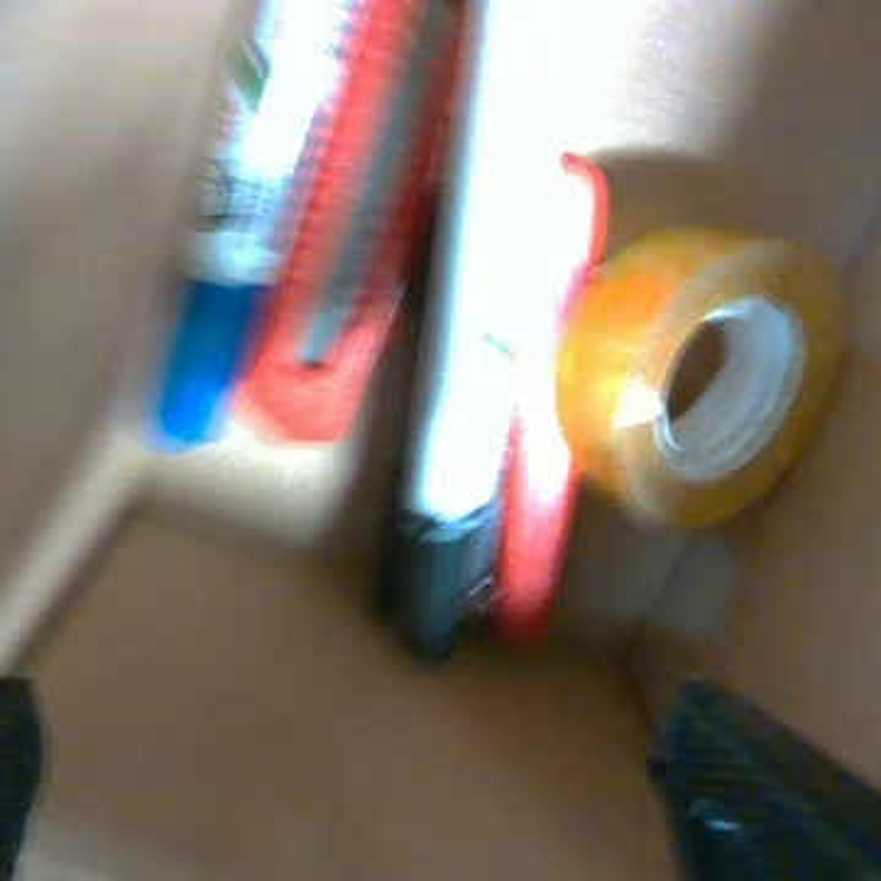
If a tool sits on the left side of the yellow tape roll at (701, 368) in the camera's view and pushes it sideways, will the yellow tape roll at (701, 368) move away from the gripper?
Yes.
Suppose a gust pushed the yellow tape roll at (701, 368) leftward in the camera's view. Would that bring it nearer to the blue-tipped marker at (204, 368) side to side?
Yes.
In a mirrored copy of the camera image, which side of the dark pen at (436, 551) would the blue-tipped marker at (204, 368) appear on: right or left?
Right.
If this image loads line by line from the top down, which of the yellow tape roll at (701, 368) or the dark pen at (436, 551) appears on screen first?
The yellow tape roll.
